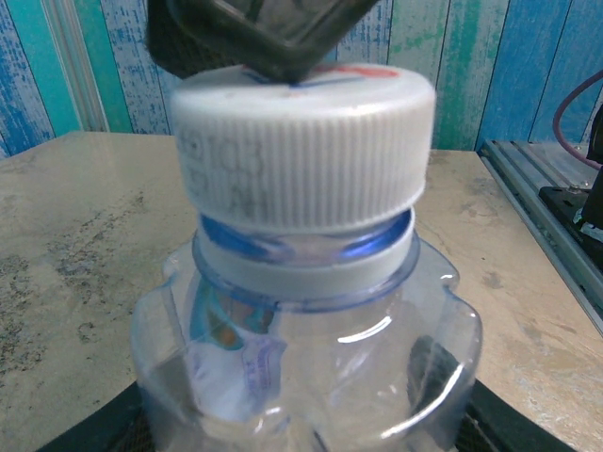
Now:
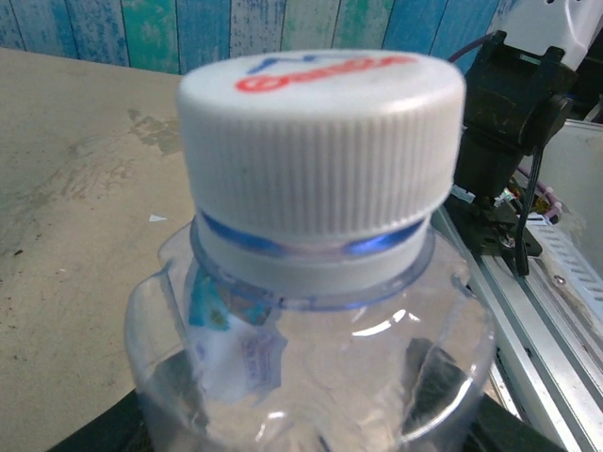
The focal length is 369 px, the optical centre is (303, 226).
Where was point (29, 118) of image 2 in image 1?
[175, 185]
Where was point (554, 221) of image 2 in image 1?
out of view
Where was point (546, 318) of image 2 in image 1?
out of view
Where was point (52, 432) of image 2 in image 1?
out of view
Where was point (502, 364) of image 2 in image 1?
out of view
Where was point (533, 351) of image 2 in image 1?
out of view
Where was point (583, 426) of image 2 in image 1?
out of view
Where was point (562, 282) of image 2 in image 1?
out of view
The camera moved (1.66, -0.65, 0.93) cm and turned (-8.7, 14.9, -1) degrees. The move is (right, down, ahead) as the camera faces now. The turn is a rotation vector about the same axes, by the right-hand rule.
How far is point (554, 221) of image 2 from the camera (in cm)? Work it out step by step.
Match in image 1: out of view, so can't triangulate
Depth by eye: about 39.9 cm
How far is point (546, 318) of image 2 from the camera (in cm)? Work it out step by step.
Match in image 1: out of view, so can't triangulate
Depth by eye: about 28.0 cm
